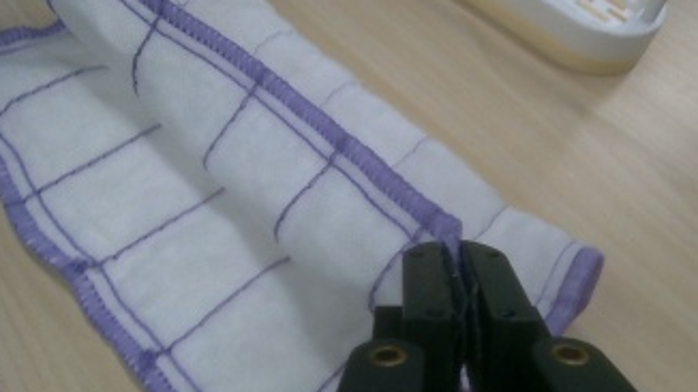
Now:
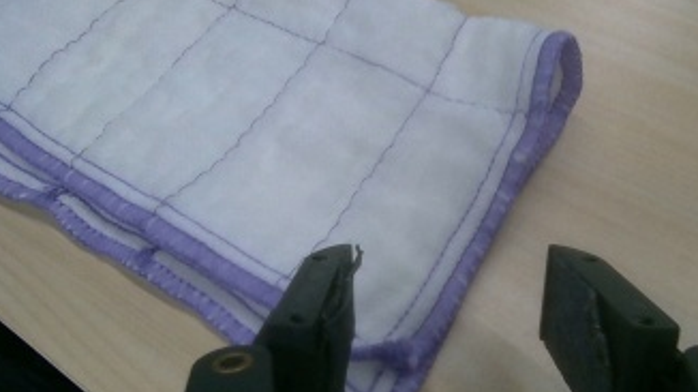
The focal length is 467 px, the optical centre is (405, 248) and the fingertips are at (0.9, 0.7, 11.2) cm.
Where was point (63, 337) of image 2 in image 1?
out of view
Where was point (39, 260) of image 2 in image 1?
[47, 328]
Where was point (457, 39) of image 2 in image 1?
[495, 221]
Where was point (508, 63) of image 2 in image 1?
[542, 254]
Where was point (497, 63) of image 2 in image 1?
[531, 251]
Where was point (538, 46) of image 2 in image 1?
[573, 252]
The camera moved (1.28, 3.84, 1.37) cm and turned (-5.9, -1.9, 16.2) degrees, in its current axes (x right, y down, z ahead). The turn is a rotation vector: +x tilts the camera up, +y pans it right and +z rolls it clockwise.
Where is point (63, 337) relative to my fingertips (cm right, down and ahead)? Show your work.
In image 1: out of view, so can't triangulate
Depth by eye ≈ 13.8 cm
Right of the camera = (x - centre x) · depth / focal length = (63 - 405) · 13.8 / 467 = -10.1 cm
Down from the camera = (y - centre y) · depth / focal length = (337 - 248) · 13.8 / 467 = 2.6 cm
From the fingertips = (right, down, depth) - fingertips = (-10.1, 2.6, 13.8) - (0.9, 0.7, 11.2) = (-11.0, 1.9, 2.6) cm
Between the fingers? no
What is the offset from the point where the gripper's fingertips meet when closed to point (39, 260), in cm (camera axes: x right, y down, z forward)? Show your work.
In image 1: (47, 328)
Lens distortion: small
With the camera's turn undone = (47, 328) rotated by (5.9, 1.9, -16.2) degrees = (106, 368)
Disparity in y = 368 - 260 = 108 px
Pixels from centre = 368 - 248 = 120 px
Depth = (focal length · move down - pixels from centre · move ahead) / disparity = (467 · 3.84 - 120 · 1.37) / 108 = (1793.28 - 164.4) / 108 = 1628.88 / 108 = 15.1 cm
Right of the camera ≈ -12.0 cm
Down from the camera ≈ 0.4 cm
From the fingertips = (right, down, depth) - fingertips = (-12.0, 0.4, 15.1) - (0.9, 0.7, 11.2) = (-12.9, -0.3, 3.9) cm
Between the fingers? no
